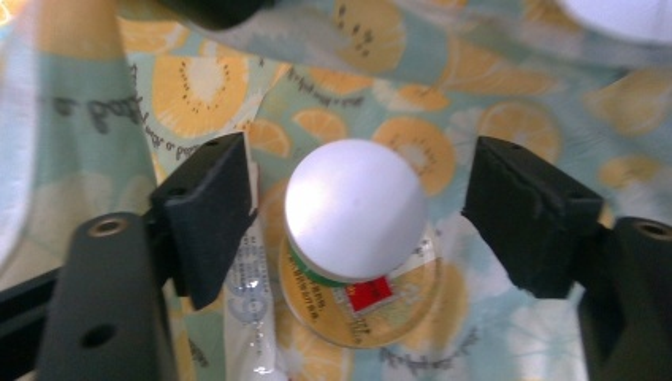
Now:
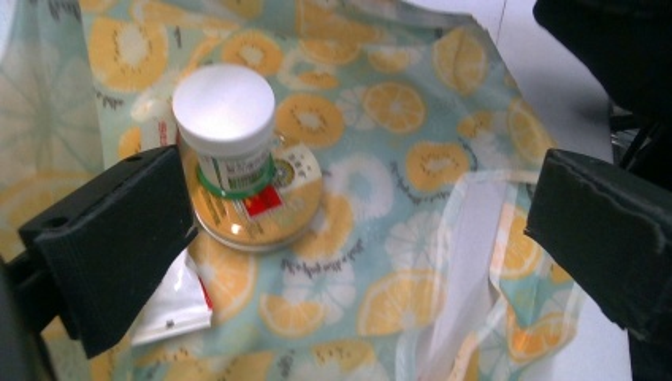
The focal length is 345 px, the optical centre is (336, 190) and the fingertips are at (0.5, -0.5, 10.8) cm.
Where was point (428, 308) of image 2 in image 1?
out of view
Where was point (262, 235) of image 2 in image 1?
[368, 337]
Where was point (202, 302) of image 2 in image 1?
out of view
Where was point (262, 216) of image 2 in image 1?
[369, 311]
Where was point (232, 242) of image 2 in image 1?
[331, 342]
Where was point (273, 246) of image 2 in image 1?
[378, 346]
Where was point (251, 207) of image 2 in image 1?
[355, 297]
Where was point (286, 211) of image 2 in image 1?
[397, 305]
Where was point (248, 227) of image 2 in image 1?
[351, 326]
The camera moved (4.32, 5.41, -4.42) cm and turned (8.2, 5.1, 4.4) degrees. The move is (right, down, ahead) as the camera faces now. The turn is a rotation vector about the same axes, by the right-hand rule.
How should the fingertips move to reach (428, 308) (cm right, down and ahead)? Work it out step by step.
In image 1: out of view, so can't triangulate
Depth ≈ 18.6 cm
Right of the camera = (x - centre x) × depth / focal length = (428 - 336) × 18.6 / 345 = 5.0 cm
Down from the camera = (y - centre y) × depth / focal length = (308 - 190) × 18.6 / 345 = 6.4 cm
Offset = (right, down, depth) - fingertips = (5.0, 6.4, 18.6) - (0.5, -0.5, 10.8) = (4.5, 6.9, 7.8) cm
Is that point where the fingertips would close? no
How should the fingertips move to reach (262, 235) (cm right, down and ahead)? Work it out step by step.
In image 1: (368, 337)
Lens distortion: small
Without the rotation = (368, 337) rotated by (-8.2, -5.1, -4.4) degrees = (352, 396)
Disparity in y = 396 - 235 = 161 px
Pixels from centre = 396 - 190 = 206 px
Depth = (focal length × move down - pixels from centre × move ahead) / disparity = (345 × 5.41 - 206 × (-4.42)) / 161 = (1866.45 - (-910.52)) / 161 = 2776.97 / 161 = 17.2 cm
Right of the camera = (x - centre x) × depth / focal length = (262 - 336) × 17.2 / 345 = -3.7 cm
Down from the camera = (y - centre y) × depth / focal length = (235 - 190) × 17.2 / 345 = 2.2 cm
Offset = (right, down, depth) - fingertips = (-3.7, 2.2, 17.2) - (0.5, -0.5, 10.8) = (-4.2, 2.7, 6.4) cm
Is that point where the fingertips would close? no
